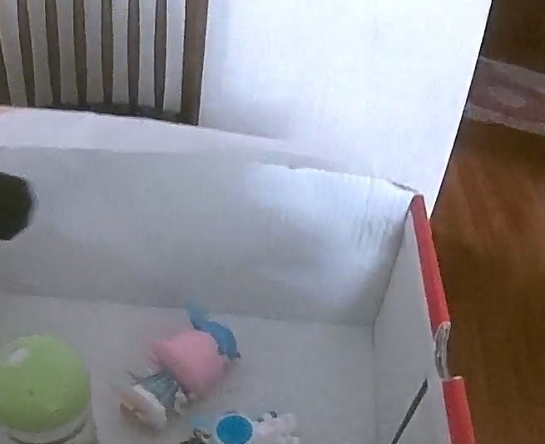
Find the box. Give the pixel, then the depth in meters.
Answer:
(456, 411), 0.221 meters

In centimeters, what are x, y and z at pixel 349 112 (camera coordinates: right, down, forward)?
(16.1, -22.7, 126.4)

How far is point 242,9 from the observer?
1131 mm

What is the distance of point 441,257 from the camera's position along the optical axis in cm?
166.4

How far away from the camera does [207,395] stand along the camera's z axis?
0.330 metres

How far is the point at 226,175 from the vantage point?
1.061 ft

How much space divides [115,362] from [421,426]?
178 millimetres

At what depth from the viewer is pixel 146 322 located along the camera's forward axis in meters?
0.365

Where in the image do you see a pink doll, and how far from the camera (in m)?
[188, 359], 0.316 m

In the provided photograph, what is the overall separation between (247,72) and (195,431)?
3.273 feet

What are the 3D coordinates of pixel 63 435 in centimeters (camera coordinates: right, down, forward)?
(-8.6, 8.8, 23.7)

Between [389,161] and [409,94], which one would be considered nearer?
[409,94]

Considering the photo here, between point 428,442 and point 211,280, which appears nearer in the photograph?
point 428,442

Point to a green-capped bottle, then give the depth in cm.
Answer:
(47, 409), 22.6 cm

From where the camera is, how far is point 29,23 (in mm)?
1105

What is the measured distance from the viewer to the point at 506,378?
136.8 cm

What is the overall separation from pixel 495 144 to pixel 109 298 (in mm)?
2112

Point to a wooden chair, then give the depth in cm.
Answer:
(88, 26), 114.2 cm

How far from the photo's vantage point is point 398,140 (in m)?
1.302

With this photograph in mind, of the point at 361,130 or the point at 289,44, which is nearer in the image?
the point at 289,44

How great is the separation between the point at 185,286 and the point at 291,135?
38.01 inches

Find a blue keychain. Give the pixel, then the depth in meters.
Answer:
(246, 434), 0.296 meters
